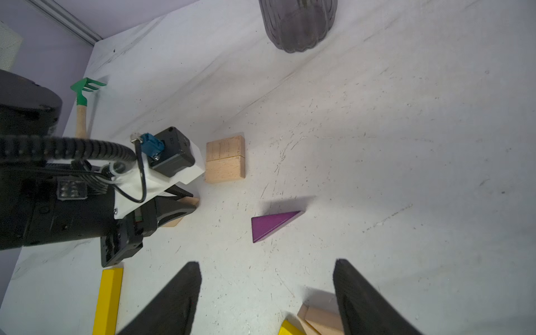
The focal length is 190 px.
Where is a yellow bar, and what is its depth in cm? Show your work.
Position in the image: (112, 276)
Endpoints: (97, 300), (118, 302)
Size in the image = √((118 - 97)² + (302 - 300)²) = 21 px
Actual size ≈ 3.3 cm
Distance = focal length · actual size / size in the image = 190 · 3.3 / 21 = 29.9 cm
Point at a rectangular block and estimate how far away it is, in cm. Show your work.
Position in the image: (227, 169)
Endpoints: (223, 158), (226, 181)
Size in the image = √((226 - 223)² + (181 - 158)²) = 23 px
Actual size ≈ 3.2 cm
Distance = focal length · actual size / size in the image = 190 · 3.2 / 23 = 26.4 cm
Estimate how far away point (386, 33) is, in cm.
24.9
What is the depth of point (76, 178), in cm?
17.1
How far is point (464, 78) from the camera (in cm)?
20.4
